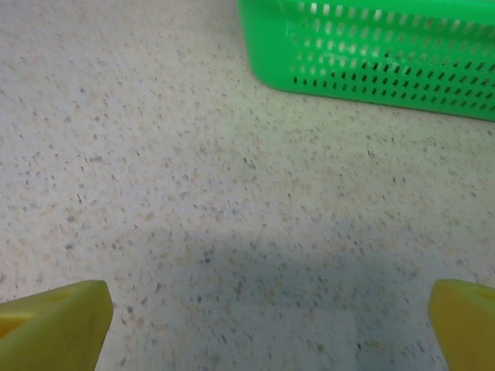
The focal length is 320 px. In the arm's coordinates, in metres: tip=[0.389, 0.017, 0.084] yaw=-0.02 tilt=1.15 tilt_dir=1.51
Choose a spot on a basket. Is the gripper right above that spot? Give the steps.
Basket: at (395, 50)
Spot straight below the gripper: (257, 348)
Offset right in the picture ≈ 0.081 m
Offset up in the picture ≈ 0.155 m
Picture right, in the arm's axes = (cos(yaw), sin(yaw)) = (cos(-0.02), sin(-0.02)) = (1.000, -0.020)
Picture up, in the arm's axes = (-sin(yaw), cos(yaw)) = (0.020, 1.000)
Move = offset right * picture right + offset up * picture up = 0.081 * (1.000, -0.020) + 0.155 * (0.020, 1.000) = (0.084, 0.153) m
New position = tip + move = (0.389, 0.017) + (0.084, 0.153) = (0.473, 0.170) m
Length of the move = sqrt(0.084^2 + 0.153^2) = 0.175 m
Lined up (within 0.02 m)? 0.175 >= 0.02, so no
